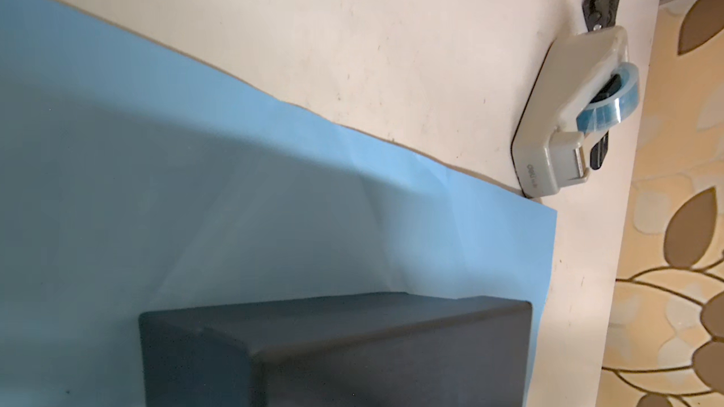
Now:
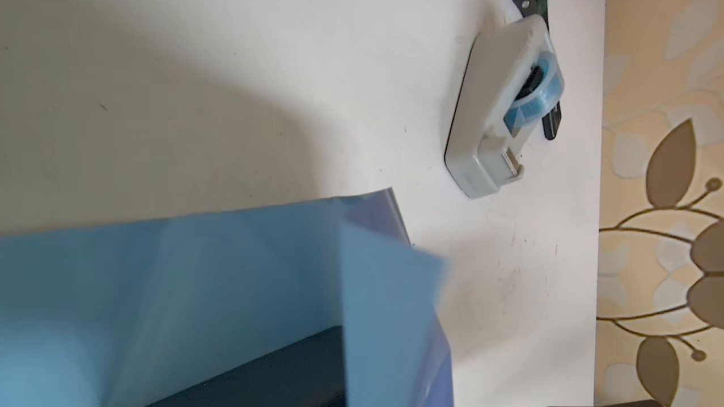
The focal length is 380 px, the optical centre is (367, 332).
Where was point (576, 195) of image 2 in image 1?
[604, 235]
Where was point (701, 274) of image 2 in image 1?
[709, 338]
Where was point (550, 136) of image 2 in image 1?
[594, 166]
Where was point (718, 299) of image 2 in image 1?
[723, 364]
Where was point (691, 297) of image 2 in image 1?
[696, 360]
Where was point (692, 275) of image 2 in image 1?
[700, 337]
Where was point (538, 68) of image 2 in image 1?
[617, 76]
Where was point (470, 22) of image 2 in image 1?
[550, 24]
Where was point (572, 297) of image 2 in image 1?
[587, 336]
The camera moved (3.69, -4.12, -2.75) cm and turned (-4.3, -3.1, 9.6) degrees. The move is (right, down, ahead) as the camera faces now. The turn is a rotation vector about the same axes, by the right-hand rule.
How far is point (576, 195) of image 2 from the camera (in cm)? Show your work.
Match in image 1: (604, 235)
Lens distortion: small, but non-square pixels can throw off triangulation
Estimated depth ≈ 49.5 cm
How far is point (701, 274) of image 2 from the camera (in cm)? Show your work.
Match in image 1: (709, 338)
Lens distortion: small
With the camera's turn undone = (709, 338) rotated by (4.3, 3.1, -9.6) degrees = (744, 247)
Parallax in x = 744 - 701 = 43 px
Pixels from centre = 744 - 367 = 377 px
Depth = (focal length * move right - pixels from centre * move ahead) / parallax = (380 * 3.69 - 377 * (-2.75)) / 43 = (1402.2 - (-1036.75)) / 43 = 2438.95 / 43 = 56.7 cm
